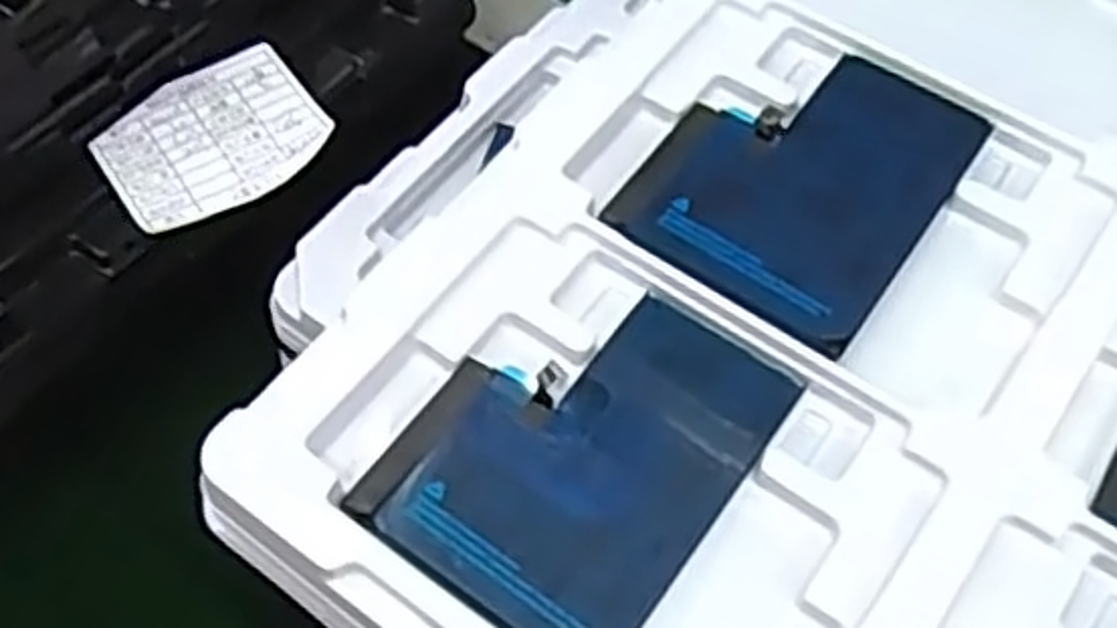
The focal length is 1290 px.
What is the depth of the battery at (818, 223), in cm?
33.5
